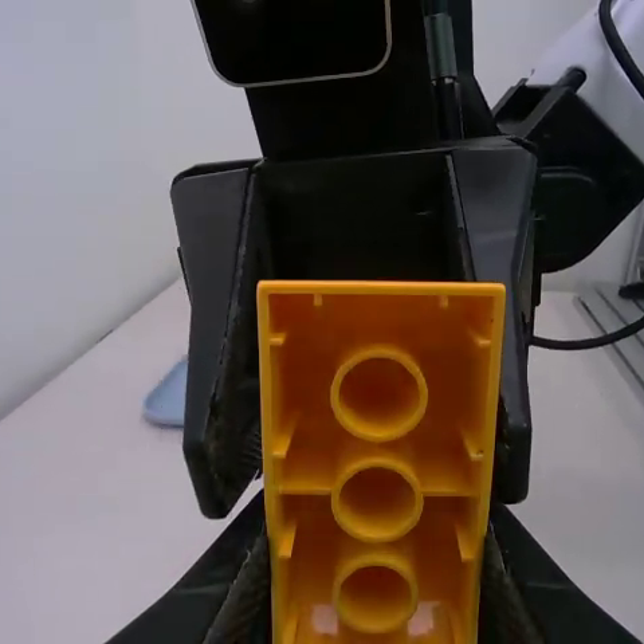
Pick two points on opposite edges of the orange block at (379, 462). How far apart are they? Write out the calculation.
True size ≈ 3.2 cm
Edge pixels: (264, 462), (491, 462)
Size in pixels = 491 - 264 = 227 px
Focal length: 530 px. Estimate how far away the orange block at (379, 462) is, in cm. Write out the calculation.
Depth = focal length * true size / size in pixels = 530 * 3.2 / 227 = 7.5 cm
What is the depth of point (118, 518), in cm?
41.1
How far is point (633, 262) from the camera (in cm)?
82.3
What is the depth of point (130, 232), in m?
0.781
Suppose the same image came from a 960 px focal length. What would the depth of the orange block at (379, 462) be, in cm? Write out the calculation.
Depth = focal length * true size / size in pixels = 960 * 3.2 / 227 = 13.5 cm
